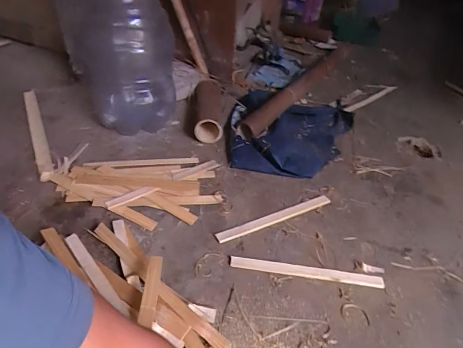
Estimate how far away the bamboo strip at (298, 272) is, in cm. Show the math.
Opposite edges: (230, 260), (384, 282)
Actual size ~ 31.5 cm
Size in pixels = sqrt((384 - 230)**2 + (282 - 260)**2) = 156 px
Focal length ~ 330 px
Distance = focal length * actual size / size in pixels = 330 * 31.5 / 156 = 66.6 cm
